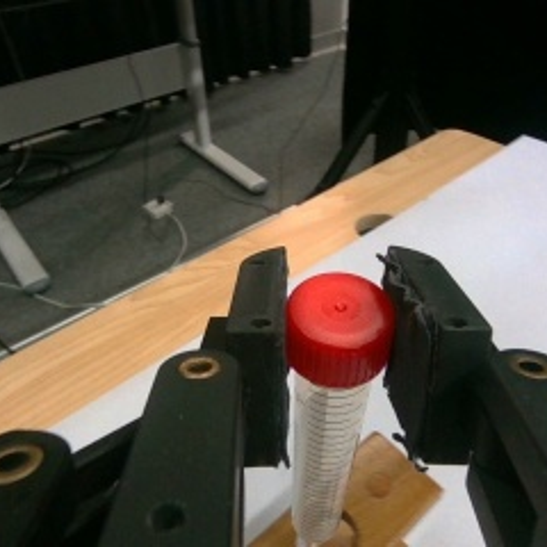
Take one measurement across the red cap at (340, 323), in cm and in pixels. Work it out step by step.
Actual size ≈ 2.0 cm
Edge pixels: (340, 274), (340, 386)
Size in the image = 386 − 274 = 112 px
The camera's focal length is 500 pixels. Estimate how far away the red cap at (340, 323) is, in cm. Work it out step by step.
Depth = focal length × actual size ÷ size in the image = 500 × 2.0 ÷ 112 = 8.9 cm
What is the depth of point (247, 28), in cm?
224.5
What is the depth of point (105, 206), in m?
1.618
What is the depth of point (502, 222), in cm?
46.3
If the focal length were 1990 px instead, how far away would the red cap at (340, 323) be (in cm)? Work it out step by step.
Depth = focal length × actual size ÷ size in the image = 1990 × 2.0 ÷ 112 = 35.5 cm
